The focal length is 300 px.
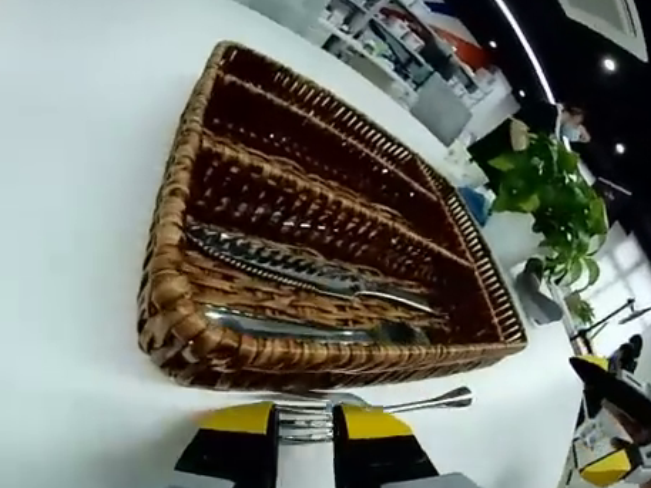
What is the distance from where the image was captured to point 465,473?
15.3 centimetres

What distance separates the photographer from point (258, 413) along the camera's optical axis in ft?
0.278

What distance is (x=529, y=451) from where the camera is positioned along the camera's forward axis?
15.7 centimetres

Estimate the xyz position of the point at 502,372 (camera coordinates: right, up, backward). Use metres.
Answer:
(0.172, -0.120, -0.234)

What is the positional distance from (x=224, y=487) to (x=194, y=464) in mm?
13

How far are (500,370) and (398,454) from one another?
0.237m

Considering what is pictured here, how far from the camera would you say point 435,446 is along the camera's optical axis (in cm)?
17.6

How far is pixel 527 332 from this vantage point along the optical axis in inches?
10.95

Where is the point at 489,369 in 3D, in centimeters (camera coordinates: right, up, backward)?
(15.8, -11.7, -23.8)

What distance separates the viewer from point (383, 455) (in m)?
0.064

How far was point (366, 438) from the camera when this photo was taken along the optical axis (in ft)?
0.242

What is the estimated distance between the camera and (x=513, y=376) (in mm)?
228

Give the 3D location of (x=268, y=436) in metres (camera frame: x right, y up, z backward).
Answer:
(-0.016, -0.056, -0.073)

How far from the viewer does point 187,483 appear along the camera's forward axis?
0.045 metres
